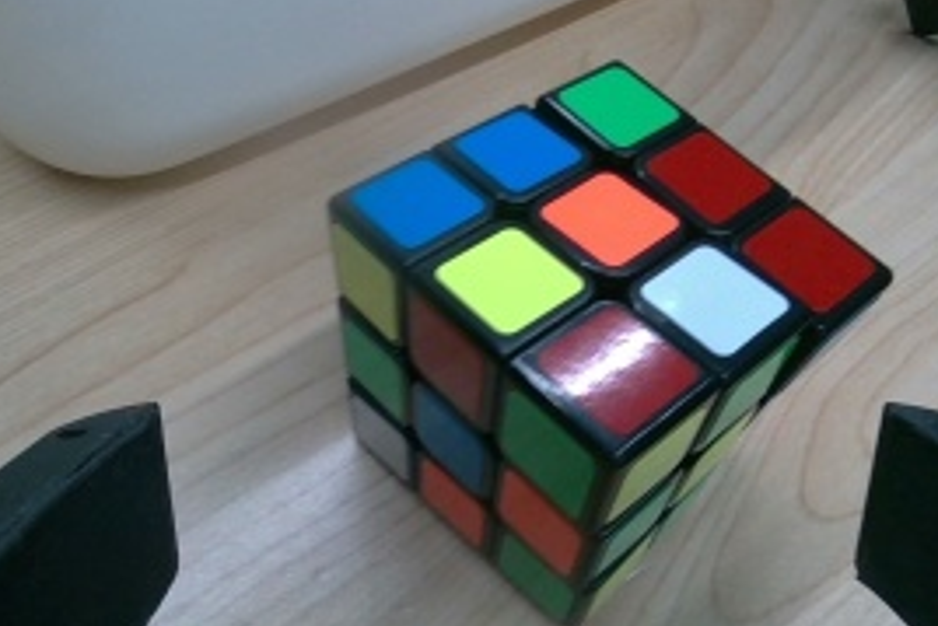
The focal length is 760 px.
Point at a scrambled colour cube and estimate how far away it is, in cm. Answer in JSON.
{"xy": [596, 288], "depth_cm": 10.0}
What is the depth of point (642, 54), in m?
0.229
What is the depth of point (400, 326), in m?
0.109
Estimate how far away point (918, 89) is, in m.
0.229
